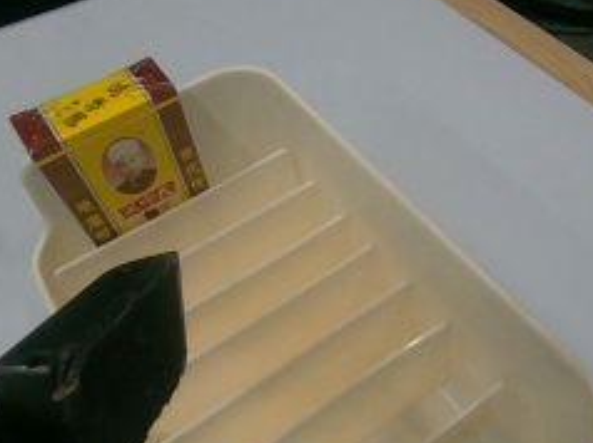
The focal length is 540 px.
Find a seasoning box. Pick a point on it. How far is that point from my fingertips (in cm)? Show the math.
Where the fingertips would meet: pixel (393, 289), depth ≈ 11.2 cm
Seasoning box: pixel (108, 140), depth ≈ 20.7 cm
Forward = object depth − fingertip depth = 20.7 − 11.2 = 9.5 cm
Right of the fingertips ≈ -10.1 cm
Down from the fingertips ≈ -5.2 cm
Total distance = √(forward² + right² + down²) = √(9.5² + (-10.1)² + (-5.2)²) = 14.8 cm
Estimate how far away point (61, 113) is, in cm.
20.2
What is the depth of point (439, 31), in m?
0.44
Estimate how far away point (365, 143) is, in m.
0.37
